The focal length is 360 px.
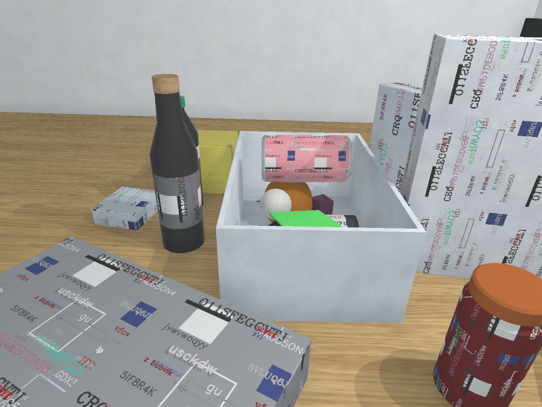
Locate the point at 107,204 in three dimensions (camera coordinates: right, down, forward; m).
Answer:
(-0.256, 0.002, 0.564)

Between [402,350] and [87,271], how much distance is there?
1.105 feet

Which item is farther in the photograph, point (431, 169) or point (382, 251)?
point (431, 169)

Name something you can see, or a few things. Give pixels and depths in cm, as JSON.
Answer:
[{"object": "cube", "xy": [322, 204], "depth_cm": 57.7}, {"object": "tile", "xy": [303, 219], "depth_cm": 43.0}, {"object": "ball", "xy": [275, 202], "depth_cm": 44.7}, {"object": "jar", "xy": [491, 337], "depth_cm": 26.6}]

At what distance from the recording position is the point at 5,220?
0.569 metres

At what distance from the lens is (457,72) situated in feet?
1.178

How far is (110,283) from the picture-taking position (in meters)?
0.366

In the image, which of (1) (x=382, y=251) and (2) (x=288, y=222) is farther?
(2) (x=288, y=222)

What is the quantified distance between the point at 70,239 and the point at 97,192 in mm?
244

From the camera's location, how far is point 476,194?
41.3 cm

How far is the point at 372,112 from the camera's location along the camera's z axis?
1.075 meters

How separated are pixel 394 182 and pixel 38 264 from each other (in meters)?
0.505

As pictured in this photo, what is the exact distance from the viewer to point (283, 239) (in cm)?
34.7

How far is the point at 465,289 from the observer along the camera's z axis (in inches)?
11.50

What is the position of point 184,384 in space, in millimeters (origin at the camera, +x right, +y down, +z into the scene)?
(-65, 136, 271)

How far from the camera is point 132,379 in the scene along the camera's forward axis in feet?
0.898

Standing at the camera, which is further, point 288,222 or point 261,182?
point 261,182

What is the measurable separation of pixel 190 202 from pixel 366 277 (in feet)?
0.790
